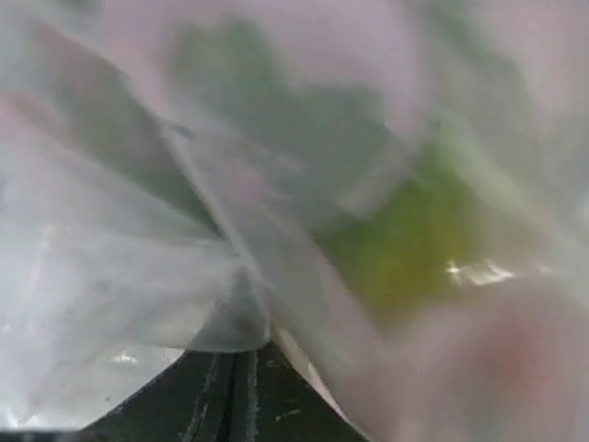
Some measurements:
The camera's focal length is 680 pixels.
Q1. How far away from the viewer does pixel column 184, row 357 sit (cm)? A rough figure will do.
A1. 11 cm

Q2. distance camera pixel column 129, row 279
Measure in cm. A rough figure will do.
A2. 14 cm

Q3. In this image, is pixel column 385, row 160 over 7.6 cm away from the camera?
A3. yes

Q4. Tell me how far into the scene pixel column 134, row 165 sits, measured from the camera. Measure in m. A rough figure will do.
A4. 0.14 m

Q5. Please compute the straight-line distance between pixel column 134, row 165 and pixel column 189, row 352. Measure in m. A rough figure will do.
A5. 0.04 m

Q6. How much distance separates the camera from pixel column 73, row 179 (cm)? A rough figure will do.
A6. 14 cm

